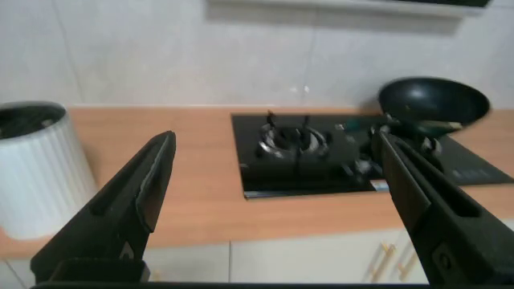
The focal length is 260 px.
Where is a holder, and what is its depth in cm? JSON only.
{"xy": [36, 172], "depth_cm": 39.9}
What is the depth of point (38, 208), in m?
0.421
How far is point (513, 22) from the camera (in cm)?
97.0
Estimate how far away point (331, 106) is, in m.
1.033
